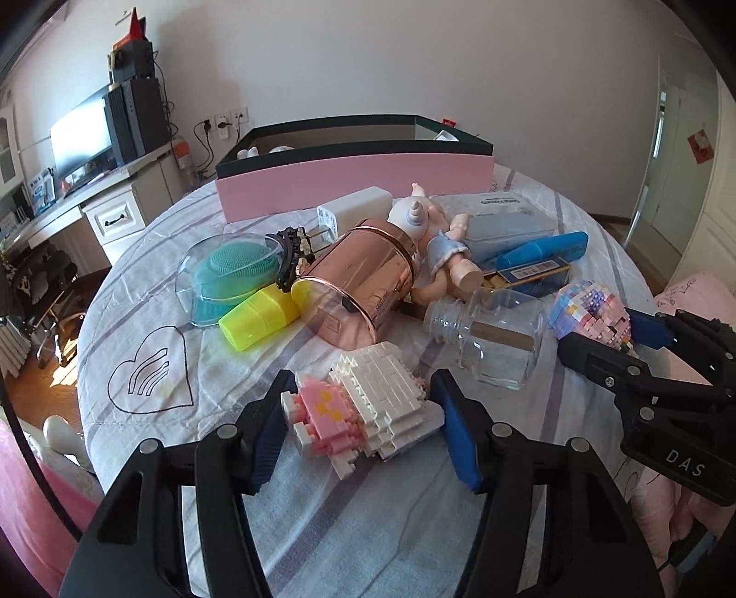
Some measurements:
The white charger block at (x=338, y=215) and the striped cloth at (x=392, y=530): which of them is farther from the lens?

white charger block

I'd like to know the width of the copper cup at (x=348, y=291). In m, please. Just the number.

0.039

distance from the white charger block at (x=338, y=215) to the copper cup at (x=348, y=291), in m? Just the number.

0.081

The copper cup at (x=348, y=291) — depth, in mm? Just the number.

111

